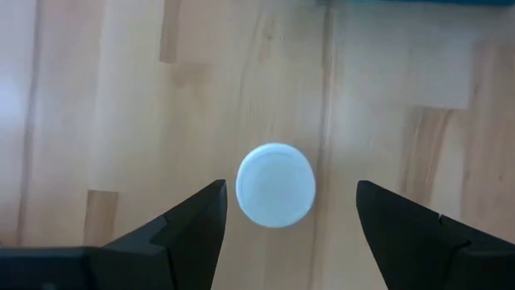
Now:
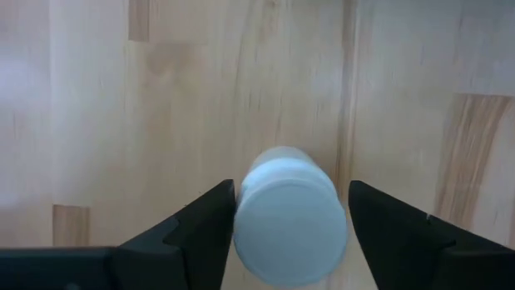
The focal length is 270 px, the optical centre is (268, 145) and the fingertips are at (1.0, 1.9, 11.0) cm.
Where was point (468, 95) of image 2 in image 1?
[420, 107]
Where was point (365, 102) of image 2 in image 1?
[340, 111]
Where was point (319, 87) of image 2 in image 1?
[304, 99]
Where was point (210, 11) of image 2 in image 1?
[222, 41]
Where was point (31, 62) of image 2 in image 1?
[81, 76]
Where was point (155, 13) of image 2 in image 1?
[181, 42]
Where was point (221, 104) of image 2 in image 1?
[228, 112]
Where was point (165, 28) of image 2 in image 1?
[188, 52]
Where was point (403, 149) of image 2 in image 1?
[371, 147]
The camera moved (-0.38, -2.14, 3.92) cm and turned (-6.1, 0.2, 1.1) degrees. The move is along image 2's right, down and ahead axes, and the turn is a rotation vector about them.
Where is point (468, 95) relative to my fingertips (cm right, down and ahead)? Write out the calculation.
Match in image 1: (420, 107)
Lens distortion: small
With the camera's turn undone = (420, 107) rotated by (6.1, -0.2, -1.1) degrees = (421, 74)
Disparity in x = 421 - 468 = -47 px
Pixels from centre = 421 - 268 = 153 px
Depth = (focal length · move right - pixels from centre · move ahead) / disparity = (270 · (-0.38) - 153 · 3.92) / (-47) = (-102.6 - 599.76) / (-47) = -702.36 / (-47) = 14.9 cm
Right of the camera ≈ 11.2 cm
Down from the camera ≈ -2.8 cm
Offset = (right, down, depth) - fingertips = (11.2, -2.8, 14.9) - (1.0, 1.9, 11.0) = (10.2, -4.7, 3.9) cm
Between the fingers? no
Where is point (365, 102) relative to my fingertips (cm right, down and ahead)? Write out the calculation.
Match in image 1: (340, 111)
Lens distortion: small
With the camera's turn undone = (340, 111) rotated by (6.1, -0.2, -1.1) degrees = (339, 80)
Disparity in x = 339 - 365 = -26 px
Pixels from centre = 339 - 268 = 71 px
Depth = (focal length · move right - pixels from centre · move ahead) / disparity = (270 · (-0.38) - 71 · 3.92) / (-26) = (-102.6 - 278.32) / (-26) = -380.92 / (-26) = 14.7 cm
Right of the camera = (x - centre x) · depth / focal length = (365 - 268) · 14.7 / 270 = 5.3 cm
Down from the camera = (y - centre y) · depth / focal length = (102 - 145) · 14.7 / 270 = -2.3 cm
Offset = (right, down, depth) - fingertips = (5.3, -2.3, 14.7) - (1.0, 1.9, 11.0) = (4.3, -4.2, 3.7) cm
Between the fingers? no
